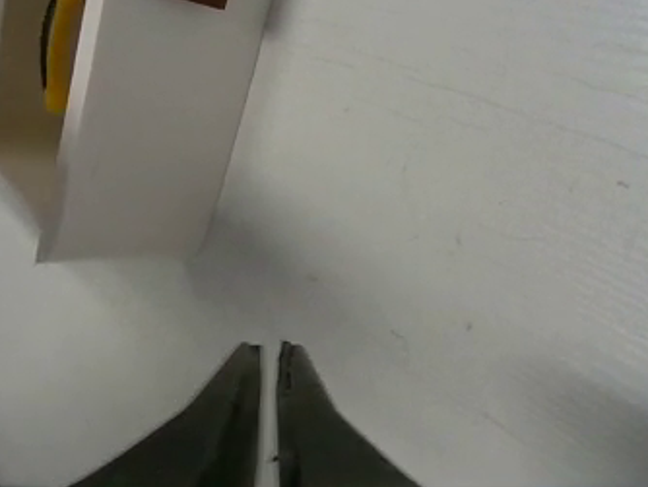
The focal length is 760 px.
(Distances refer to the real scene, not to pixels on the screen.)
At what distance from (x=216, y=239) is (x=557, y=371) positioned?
0.182 meters

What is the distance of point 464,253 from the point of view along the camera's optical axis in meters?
0.256

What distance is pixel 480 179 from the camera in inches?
9.91

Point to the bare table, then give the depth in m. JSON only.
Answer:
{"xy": [614, 187], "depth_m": 0.218}

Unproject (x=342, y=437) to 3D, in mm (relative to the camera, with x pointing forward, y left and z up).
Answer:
(94, -2, -24)

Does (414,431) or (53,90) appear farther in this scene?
(53,90)

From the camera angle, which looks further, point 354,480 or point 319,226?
point 319,226

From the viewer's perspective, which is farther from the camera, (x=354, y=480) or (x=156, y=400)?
(x=156, y=400)

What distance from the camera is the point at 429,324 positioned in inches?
10.50

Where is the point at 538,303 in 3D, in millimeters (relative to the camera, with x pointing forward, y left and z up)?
(236, -66, -19)

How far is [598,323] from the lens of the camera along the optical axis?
22.1 centimetres

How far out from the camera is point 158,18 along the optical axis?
29.8 cm

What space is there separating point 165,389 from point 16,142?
0.148m

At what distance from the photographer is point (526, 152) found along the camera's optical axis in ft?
0.784

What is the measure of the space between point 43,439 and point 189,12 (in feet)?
1.126

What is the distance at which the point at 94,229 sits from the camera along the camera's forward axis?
32.5 cm

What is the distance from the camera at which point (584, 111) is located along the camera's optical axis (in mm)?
224

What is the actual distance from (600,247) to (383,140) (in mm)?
93
